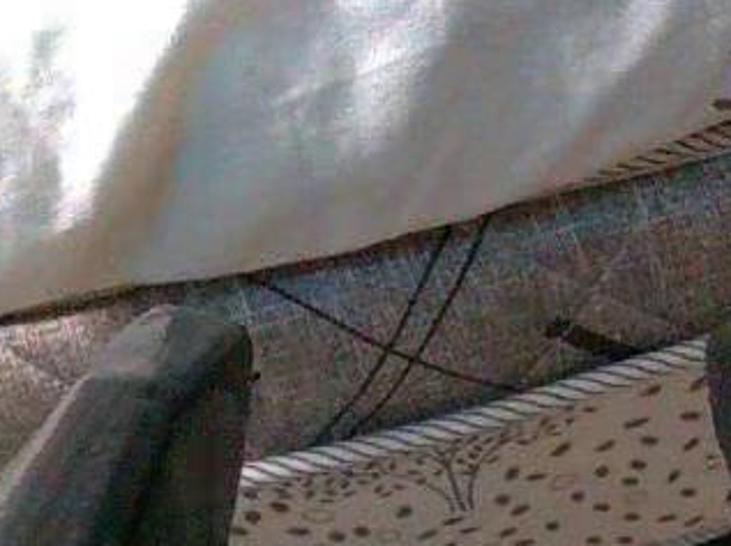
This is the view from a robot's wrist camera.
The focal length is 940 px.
pixel x=74, y=425-to-pixel x=545, y=464 depth gap: 9.7in
nearer the camera, pixel x=224, y=176 or pixel x=21, y=475: Pixel x=21, y=475
viewer distance to pixel x=141, y=512: 2.6in
pixel x=224, y=176 to pixel x=340, y=319 straight line: 2.8in
measured distance pixel x=545, y=464 to pixel x=305, y=240: 5.5in
Euclidean pixel x=74, y=425–pixel x=141, y=512: 0.4in
